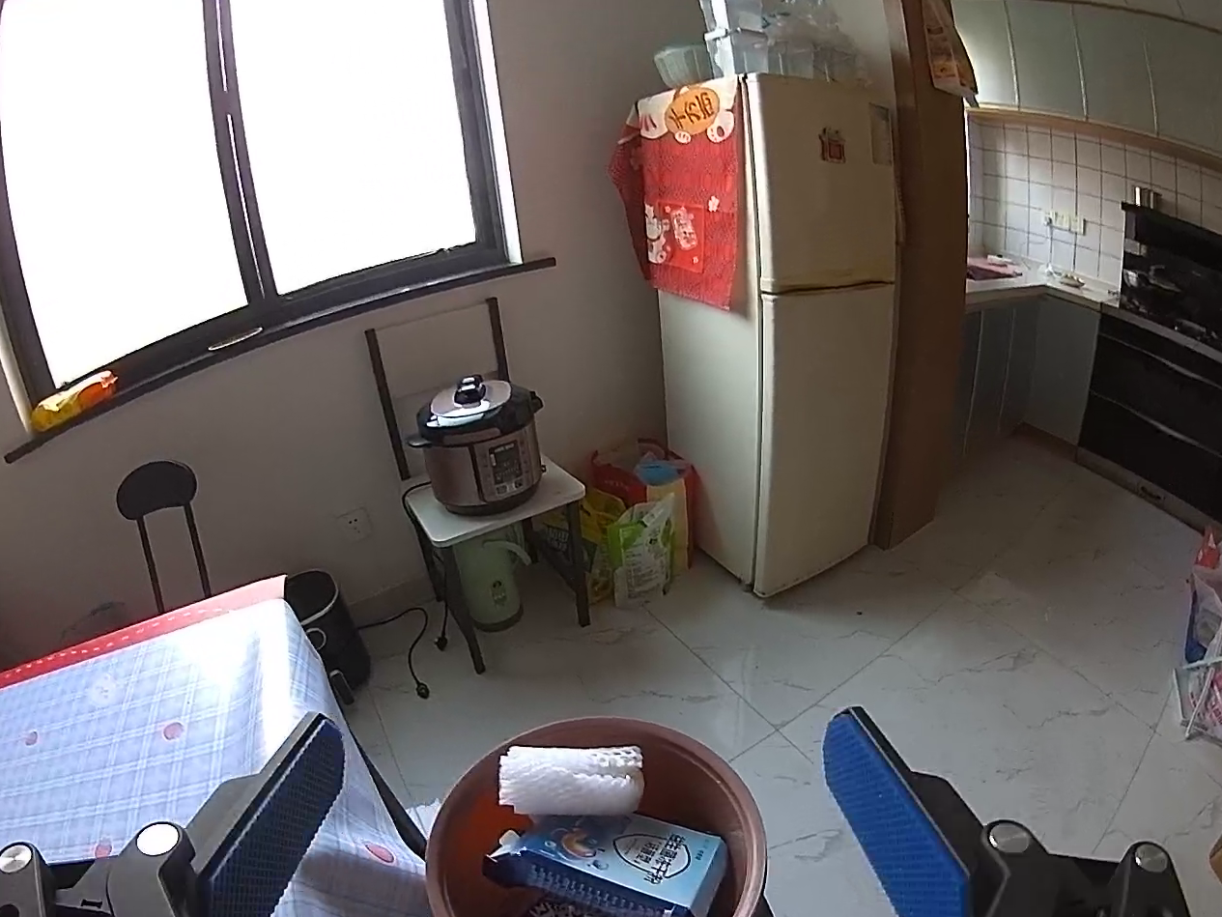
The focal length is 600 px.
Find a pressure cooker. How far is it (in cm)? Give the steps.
Pixel: (480, 448)
Opposite edges: (477, 374), (479, 515)
Span in the image = sqrt((479 - 477)^2 + (515 - 374)^2) = 141 px
Actual span ≈ 32.7 cm
Depth = focal length * actual span / span in the image = 600 * 32.7 / 141 = 139.1 cm
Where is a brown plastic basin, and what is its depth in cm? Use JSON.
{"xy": [595, 878], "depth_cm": 38.2}
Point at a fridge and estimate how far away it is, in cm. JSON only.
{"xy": [812, 337], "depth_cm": 126.8}
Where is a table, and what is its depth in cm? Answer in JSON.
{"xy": [99, 753], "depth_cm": 46.8}
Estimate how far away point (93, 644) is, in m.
0.629
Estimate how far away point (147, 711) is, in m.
0.521
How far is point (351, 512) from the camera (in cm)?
159.8
